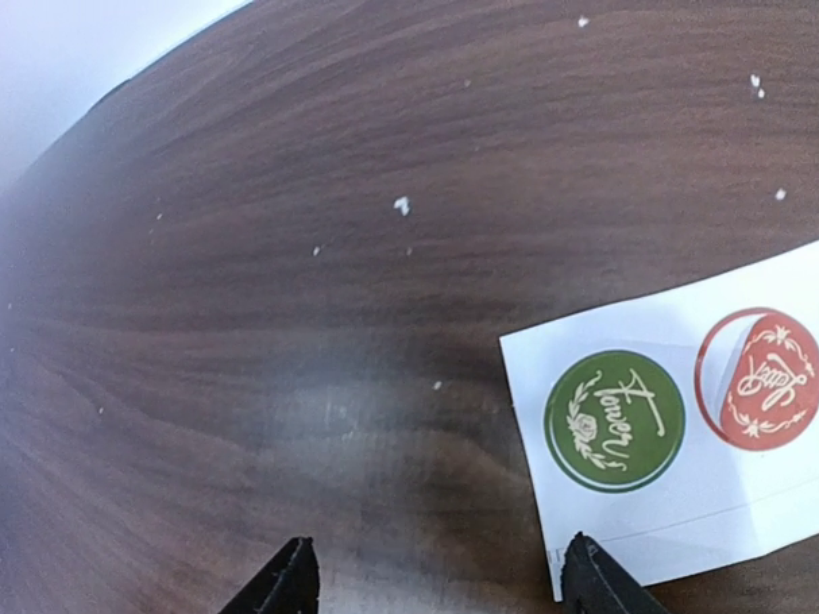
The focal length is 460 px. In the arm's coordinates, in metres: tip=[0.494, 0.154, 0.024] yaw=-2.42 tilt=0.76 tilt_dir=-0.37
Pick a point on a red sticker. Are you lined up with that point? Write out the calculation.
Red sticker: pixel (757, 378)
Spot straight below the gripper: (463, 551)
Offset right in the image ≈ 0.073 m
Offset up in the image ≈ 0.037 m
Image right, in the arm's axes = (cos(yaw), sin(yaw)) = (cos(-2.42), sin(-2.42)) = (-0.751, -0.661)
Image up, in the arm's axes = (-sin(yaw), cos(yaw)) = (0.661, -0.751)
Move = offset right · image right + offset up · image up = 0.073 · (-0.751, -0.661) + 0.037 · (0.661, -0.751) = (-0.030, -0.076) m
Target = tip + move = (0.494, 0.154) + (-0.030, -0.076) = (0.464, 0.078) m
Length of the move = √((-0.030)² + (-0.076)²) = 0.082 m
Lined up (within 0.02 m)? 0.082 ≥ 0.02, so no
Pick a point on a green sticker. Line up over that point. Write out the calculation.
Green sticker: pixel (613, 421)
Spot straight below the gripper: (463, 551)
Offset right in the image ≈ 0.037 m
Offset up in the image ≈ 0.031 m
Image right, in the arm's axes = (cos(yaw), sin(yaw)) = (cos(-2.42), sin(-2.42)) = (-0.751, -0.661)
Image up, in the arm's axes = (-sin(yaw), cos(yaw)) = (0.661, -0.751)
Move = offset right · image right + offset up · image up = 0.037 · (-0.751, -0.661) + 0.031 · (0.661, -0.751) = (-0.007, -0.048) m
Target = tip + move = (0.494, 0.154) + (-0.007, -0.048) = (0.487, 0.106) m
Length of the move = √((-0.007)² + (-0.048)²) = 0.049 m
Already lined up (within 0.02 m)? 0.049 ≥ 0.02, so no
